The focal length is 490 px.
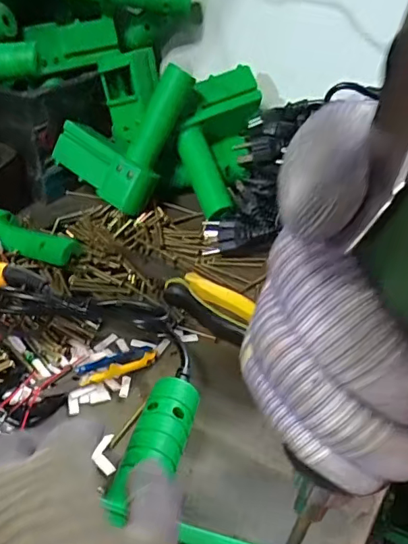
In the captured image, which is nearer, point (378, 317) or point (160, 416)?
point (378, 317)

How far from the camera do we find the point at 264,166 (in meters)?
0.557

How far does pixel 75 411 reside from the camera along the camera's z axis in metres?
0.344

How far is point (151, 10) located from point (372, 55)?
28.9 centimetres

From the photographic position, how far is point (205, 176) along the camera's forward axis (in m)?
0.561

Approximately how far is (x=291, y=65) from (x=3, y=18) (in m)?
0.361

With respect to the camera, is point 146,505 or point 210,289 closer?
point 146,505

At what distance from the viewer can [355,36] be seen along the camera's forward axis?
666 mm

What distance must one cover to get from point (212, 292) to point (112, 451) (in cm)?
18.2

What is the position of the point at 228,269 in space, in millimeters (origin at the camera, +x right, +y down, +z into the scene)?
(23, 2, 506)

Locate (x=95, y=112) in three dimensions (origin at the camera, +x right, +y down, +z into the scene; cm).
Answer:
(-12.9, -17.7, 60.3)

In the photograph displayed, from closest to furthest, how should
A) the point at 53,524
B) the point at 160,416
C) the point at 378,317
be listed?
1. the point at 378,317
2. the point at 53,524
3. the point at 160,416

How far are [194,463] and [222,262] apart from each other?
0.243 m

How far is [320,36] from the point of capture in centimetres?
66.6

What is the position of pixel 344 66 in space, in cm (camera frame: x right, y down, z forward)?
(18.3, -26.4, 74.1)

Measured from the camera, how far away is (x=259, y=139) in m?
0.550

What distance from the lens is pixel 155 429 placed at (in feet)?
0.920

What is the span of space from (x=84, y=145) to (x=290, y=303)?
1.557 ft

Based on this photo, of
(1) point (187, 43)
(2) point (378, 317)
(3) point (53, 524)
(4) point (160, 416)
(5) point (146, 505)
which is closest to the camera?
(2) point (378, 317)

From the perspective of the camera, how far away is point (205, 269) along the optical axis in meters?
0.507

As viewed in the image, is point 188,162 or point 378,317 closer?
point 378,317

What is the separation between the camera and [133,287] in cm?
46.8

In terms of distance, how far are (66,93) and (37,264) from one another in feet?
0.730
